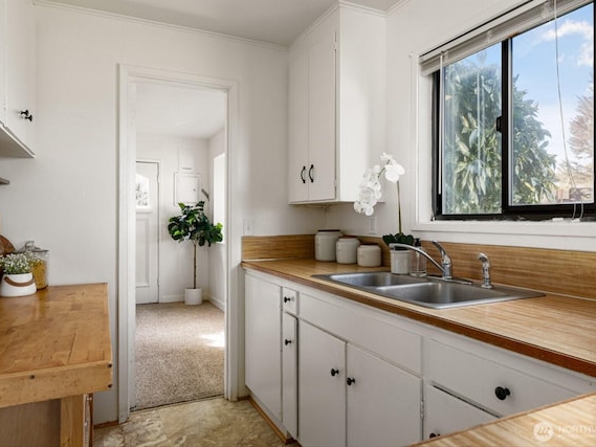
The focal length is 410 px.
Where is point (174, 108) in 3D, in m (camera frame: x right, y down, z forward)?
(-1.37, -1.28, 4.60)

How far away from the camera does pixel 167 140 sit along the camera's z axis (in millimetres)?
5980

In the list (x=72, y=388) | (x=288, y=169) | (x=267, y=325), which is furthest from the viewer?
(x=288, y=169)

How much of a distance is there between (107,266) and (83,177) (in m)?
0.55

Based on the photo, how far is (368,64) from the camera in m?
2.45

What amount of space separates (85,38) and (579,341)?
280 centimetres

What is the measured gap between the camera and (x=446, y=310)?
50.6 inches

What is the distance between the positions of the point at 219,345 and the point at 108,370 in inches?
120

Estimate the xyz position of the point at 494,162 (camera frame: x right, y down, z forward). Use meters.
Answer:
(0.94, -0.29, 1.98)

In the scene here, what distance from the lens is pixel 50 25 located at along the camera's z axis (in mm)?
2383

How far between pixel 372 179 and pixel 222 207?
153 inches

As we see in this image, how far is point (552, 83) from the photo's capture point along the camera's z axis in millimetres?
1721

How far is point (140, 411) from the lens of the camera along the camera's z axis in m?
2.61

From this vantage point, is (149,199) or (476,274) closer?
(476,274)

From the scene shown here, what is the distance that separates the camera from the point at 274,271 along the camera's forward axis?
229 centimetres

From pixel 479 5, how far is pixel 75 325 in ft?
7.06

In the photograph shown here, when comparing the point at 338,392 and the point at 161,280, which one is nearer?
the point at 338,392

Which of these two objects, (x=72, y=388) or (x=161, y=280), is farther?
(x=161, y=280)

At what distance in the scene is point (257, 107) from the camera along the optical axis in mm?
2922

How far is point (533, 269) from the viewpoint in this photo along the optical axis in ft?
5.41

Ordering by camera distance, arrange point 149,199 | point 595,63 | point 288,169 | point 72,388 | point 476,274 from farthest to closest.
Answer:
point 149,199 > point 288,169 > point 476,274 > point 595,63 > point 72,388

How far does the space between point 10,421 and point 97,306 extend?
22.2 inches

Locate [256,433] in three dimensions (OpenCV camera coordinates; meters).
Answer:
(-0.24, 1.20, 2.36)
